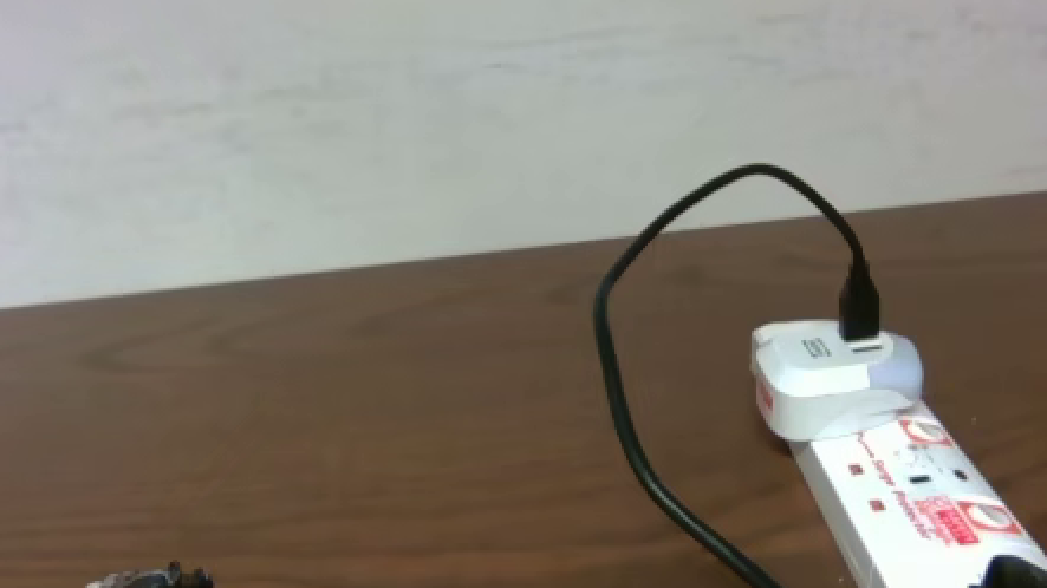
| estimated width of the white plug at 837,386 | 3 in |
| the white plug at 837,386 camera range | 13 in |
